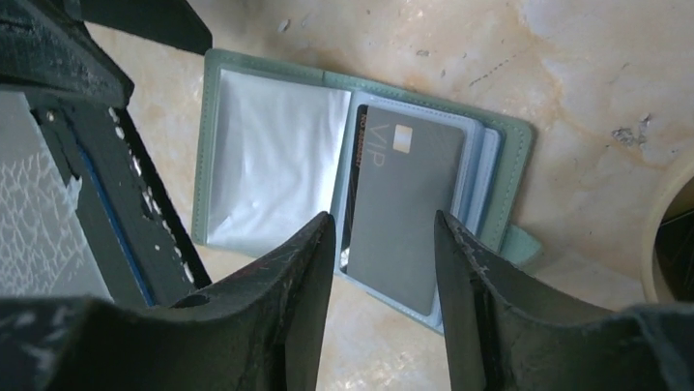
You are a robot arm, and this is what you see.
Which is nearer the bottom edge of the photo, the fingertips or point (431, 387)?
point (431, 387)

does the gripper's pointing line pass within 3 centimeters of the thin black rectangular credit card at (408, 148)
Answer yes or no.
yes

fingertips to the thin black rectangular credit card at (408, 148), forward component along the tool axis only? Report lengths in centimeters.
3.9

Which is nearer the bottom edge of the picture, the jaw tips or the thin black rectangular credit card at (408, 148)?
the jaw tips

